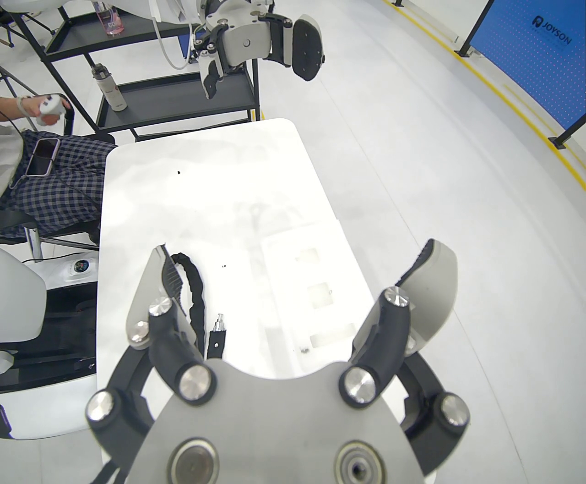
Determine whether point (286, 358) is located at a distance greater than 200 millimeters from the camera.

Yes

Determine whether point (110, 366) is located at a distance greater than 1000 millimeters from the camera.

No

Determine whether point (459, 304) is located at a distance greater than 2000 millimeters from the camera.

No

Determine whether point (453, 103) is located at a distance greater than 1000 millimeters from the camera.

Yes

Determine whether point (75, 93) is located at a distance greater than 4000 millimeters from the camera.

No

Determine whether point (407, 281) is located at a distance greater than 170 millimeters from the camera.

No

